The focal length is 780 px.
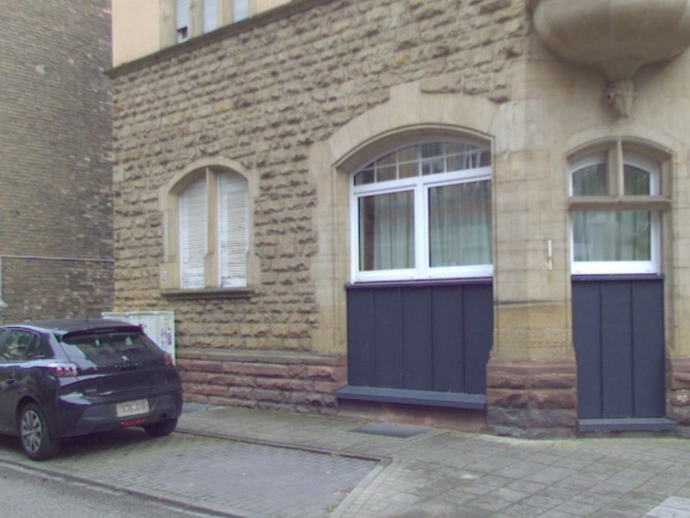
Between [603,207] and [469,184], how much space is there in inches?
68.9

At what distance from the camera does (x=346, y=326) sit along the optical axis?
32.7ft

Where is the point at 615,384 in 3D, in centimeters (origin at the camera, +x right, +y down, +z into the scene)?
(290, 130, 815)

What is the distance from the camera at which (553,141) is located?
816cm

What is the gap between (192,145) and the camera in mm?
11963

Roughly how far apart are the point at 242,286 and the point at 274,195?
4.92 ft

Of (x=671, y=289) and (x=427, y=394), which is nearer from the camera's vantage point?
(x=671, y=289)

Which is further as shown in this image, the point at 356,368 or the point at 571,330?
the point at 356,368

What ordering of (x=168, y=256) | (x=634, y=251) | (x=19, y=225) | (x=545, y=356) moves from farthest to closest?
(x=19, y=225)
(x=168, y=256)
(x=634, y=251)
(x=545, y=356)

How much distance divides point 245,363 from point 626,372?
5211 millimetres

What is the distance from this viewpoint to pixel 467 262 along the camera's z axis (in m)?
9.45

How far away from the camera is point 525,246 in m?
8.16

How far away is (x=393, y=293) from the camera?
31.3ft

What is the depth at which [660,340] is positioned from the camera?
8.13 meters

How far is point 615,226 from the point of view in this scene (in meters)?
8.74

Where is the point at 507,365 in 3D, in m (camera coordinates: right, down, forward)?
(1.73, 1.09, 8.16)

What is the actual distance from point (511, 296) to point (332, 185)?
2.96 meters

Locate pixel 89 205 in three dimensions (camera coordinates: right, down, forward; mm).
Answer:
(-6180, -1252, 19196)

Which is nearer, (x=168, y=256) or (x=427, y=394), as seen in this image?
(x=427, y=394)

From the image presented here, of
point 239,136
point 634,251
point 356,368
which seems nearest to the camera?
point 634,251

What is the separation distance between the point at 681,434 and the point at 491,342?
2.16 m

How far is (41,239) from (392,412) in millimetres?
11927

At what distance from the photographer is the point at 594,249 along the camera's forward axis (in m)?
8.72
